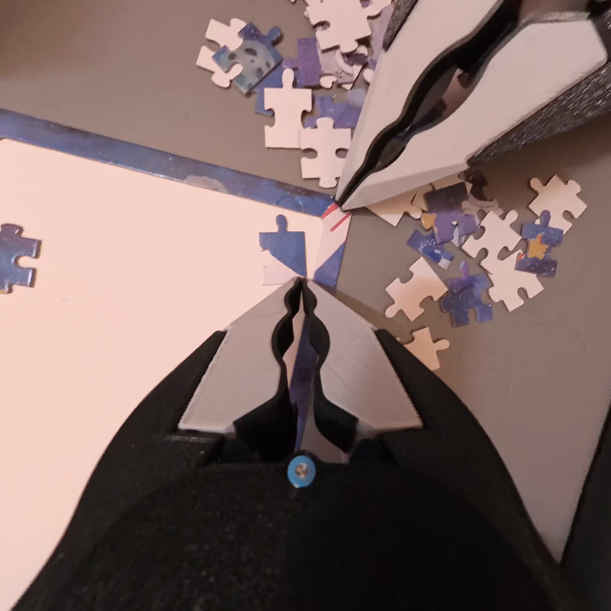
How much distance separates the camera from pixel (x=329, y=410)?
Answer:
70mm.
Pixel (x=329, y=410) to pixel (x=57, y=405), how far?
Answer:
169mm.
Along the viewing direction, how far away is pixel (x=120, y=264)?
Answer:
148mm.
